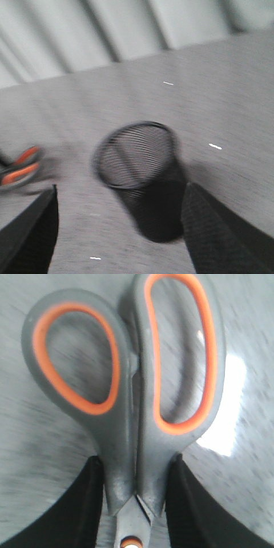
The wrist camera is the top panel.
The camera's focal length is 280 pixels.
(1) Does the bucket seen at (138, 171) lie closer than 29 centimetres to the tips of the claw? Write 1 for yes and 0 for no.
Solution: 1
